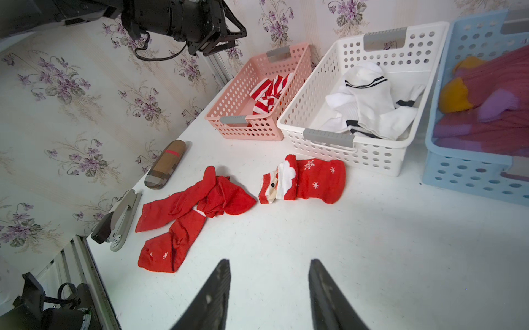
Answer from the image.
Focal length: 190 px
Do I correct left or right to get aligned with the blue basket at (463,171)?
right
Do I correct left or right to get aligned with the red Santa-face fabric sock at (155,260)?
left
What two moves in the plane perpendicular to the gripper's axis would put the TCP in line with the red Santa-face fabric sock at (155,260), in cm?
left: 22.0; down: 23.3
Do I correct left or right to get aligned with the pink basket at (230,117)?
left
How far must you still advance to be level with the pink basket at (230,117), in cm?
36.7
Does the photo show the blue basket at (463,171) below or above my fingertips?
above
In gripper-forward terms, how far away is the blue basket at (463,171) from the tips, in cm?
12.6
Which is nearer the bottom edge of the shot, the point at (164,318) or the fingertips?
the point at (164,318)
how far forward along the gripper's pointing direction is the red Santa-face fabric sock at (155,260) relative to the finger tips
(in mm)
182
